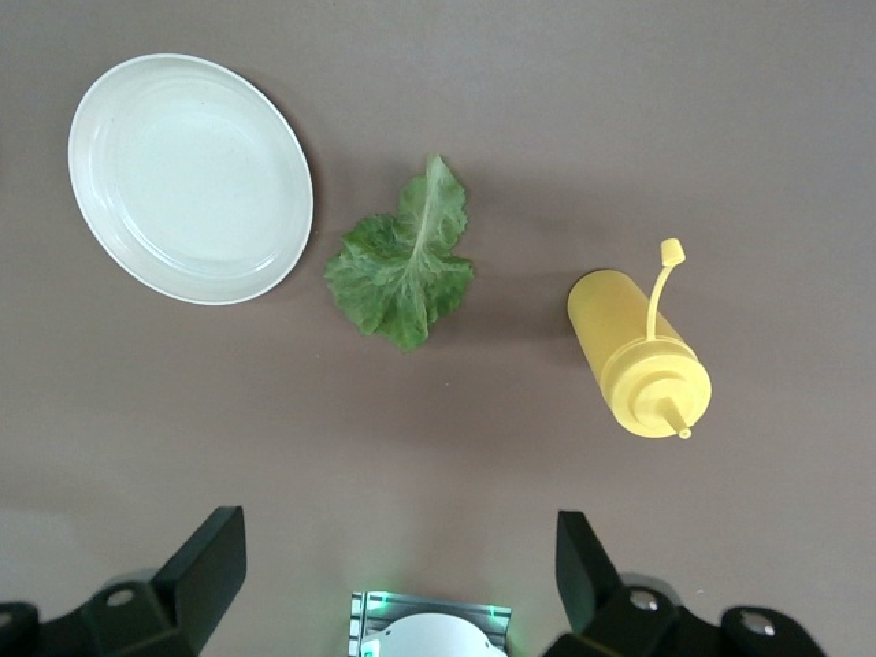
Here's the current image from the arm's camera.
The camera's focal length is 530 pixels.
> If you faced the camera, which of your ears, right or left, would be farther from the white plate seen at <189, 174>?
left
> Would a gripper moving from the leaf seen at <397, 279> to the yellow bottle seen at <652, 379> need to go leftward in the frame?
no
> In a left-right mirrored copy of the photo, which side of the leaf seen at <397, 279> is the yellow bottle seen at <652, 379> on, left or right?
left
> Going by the picture, should the white plate seen at <189, 174> be shifted right or left to make it less off-centre?
right
